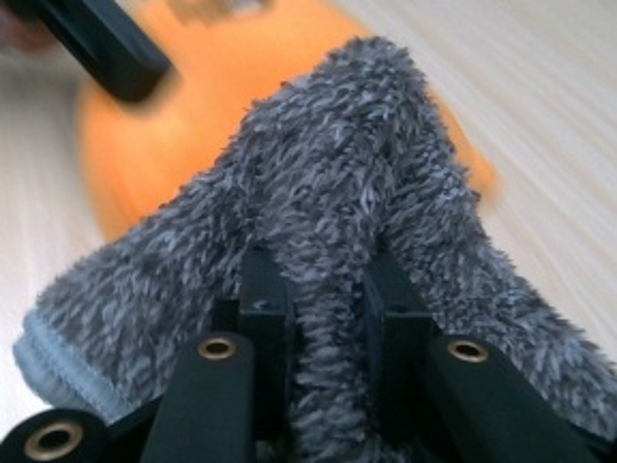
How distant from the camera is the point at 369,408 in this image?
7.8 centimetres

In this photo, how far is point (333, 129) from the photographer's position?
0.095 metres

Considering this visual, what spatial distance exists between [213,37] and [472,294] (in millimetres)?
110

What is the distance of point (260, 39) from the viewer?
150mm

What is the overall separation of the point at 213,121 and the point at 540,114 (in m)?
0.224

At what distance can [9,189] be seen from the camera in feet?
0.687

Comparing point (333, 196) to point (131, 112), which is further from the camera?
point (131, 112)

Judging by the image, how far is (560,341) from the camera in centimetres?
9.4

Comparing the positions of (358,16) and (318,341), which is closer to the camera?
(318,341)

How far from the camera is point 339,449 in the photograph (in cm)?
7.4

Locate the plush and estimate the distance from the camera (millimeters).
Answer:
(243, 56), 146 millimeters

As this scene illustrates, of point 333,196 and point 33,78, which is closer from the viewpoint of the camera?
point 333,196

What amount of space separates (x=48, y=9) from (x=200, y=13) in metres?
0.046

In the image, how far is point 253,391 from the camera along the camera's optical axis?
0.197ft

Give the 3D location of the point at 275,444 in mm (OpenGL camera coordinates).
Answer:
(-6, -35, -75)

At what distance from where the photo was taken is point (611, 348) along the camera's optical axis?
0.195 m

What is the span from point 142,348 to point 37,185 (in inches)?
6.69

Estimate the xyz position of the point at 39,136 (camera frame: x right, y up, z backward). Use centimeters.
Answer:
(-14.1, 5.0, -23.3)
